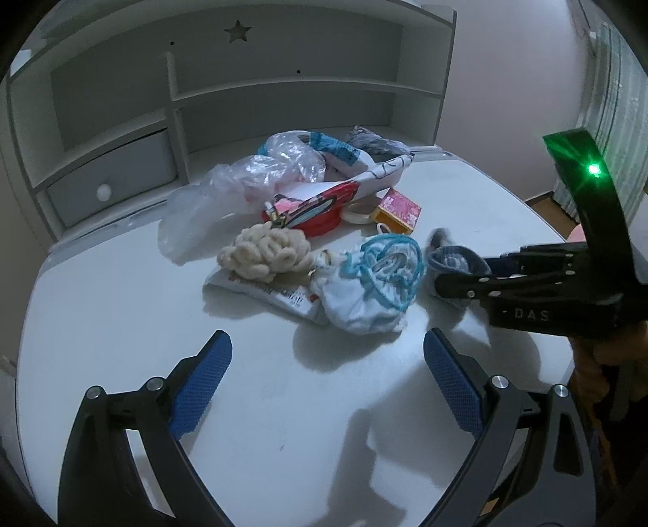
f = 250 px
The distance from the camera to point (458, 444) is 4.3 inches.
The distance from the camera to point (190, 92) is 10.6 inches.
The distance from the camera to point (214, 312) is 6.7 inches.
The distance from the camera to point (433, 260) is 7.4 inches.
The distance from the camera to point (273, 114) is 16.2 inches.
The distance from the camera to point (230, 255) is 6.2 inches.
